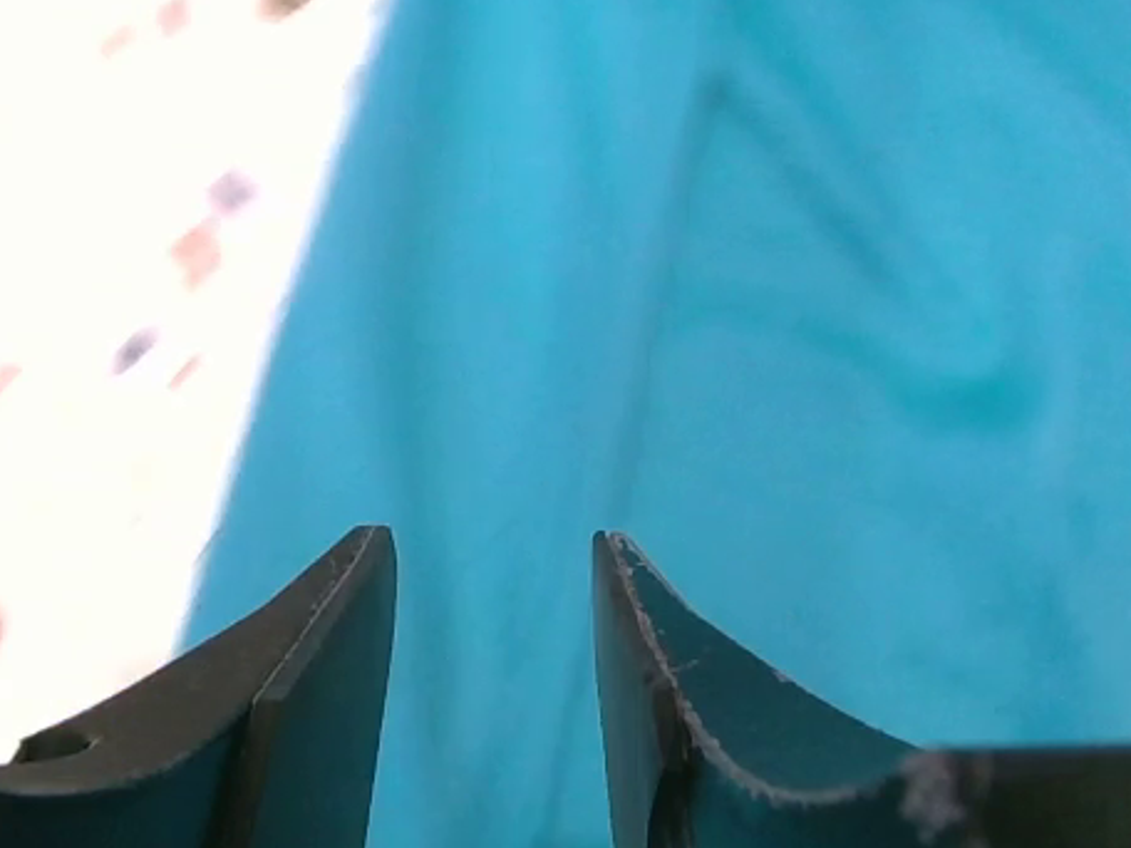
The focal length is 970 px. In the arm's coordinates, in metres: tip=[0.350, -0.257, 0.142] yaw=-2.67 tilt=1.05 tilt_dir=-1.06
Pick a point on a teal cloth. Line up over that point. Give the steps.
Teal cloth: pixel (822, 214)
Where the gripper would land: (538, 570)
Gap right in the image: about 0.087 m
Gap up in the image: about 0.107 m
Image right, in the arm's axes = (cos(yaw), sin(yaw)) = (cos(-2.67), sin(-2.67)) = (-0.891, -0.454)
Image up, in the arm's axes = (-sin(yaw), cos(yaw)) = (0.454, -0.891)
Move = gap right * image right + gap up * image up = 0.087 * (-0.891, -0.454) + 0.107 * (0.454, -0.891) = (-0.029, -0.135) m
New position = tip + move = (0.350, -0.257) + (-0.029, -0.135) = (0.321, -0.392) m
Length of the move = sqrt((-0.029)^2 + (-0.135)^2) = 0.138 m
Already lined up (within 0.02 m)? 0.138 >= 0.02, so no
